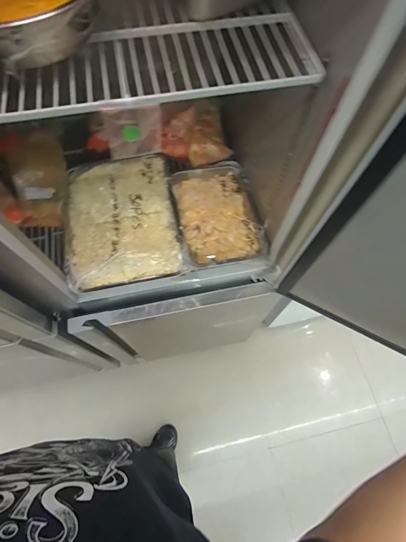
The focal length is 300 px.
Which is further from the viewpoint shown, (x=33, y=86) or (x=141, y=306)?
(x=141, y=306)

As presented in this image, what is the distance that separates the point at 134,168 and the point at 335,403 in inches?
56.59

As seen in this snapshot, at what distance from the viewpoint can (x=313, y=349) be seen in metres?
1.67

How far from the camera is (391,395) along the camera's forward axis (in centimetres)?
143.0

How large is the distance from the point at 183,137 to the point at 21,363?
1.24 metres

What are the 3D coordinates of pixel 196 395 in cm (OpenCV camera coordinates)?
(-3.0, 60.3, 147.5)

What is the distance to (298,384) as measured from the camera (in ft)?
5.39

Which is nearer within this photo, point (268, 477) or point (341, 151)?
point (341, 151)

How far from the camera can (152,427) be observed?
1412 mm

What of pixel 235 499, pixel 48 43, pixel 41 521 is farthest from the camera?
pixel 235 499

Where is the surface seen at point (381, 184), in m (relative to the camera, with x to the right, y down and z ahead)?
(0.232, -0.113, 0.394)

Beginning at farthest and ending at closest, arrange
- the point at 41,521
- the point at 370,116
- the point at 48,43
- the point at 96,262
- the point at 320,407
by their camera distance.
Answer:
the point at 320,407 → the point at 96,262 → the point at 370,116 → the point at 48,43 → the point at 41,521

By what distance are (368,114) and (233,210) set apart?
0.45 metres

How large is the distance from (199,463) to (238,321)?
28.47 inches

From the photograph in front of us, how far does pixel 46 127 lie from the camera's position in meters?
0.85

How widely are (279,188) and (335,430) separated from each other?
1251 millimetres

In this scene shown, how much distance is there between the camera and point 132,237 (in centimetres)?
74.8

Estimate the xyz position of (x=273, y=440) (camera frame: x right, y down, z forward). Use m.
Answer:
(0.337, 0.815, 1.457)

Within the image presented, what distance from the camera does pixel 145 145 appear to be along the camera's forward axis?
0.44 m

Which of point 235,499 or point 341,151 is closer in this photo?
point 341,151

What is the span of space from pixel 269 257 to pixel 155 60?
0.47 m

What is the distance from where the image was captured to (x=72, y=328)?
77.0cm

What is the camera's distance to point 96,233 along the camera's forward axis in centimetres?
75.0
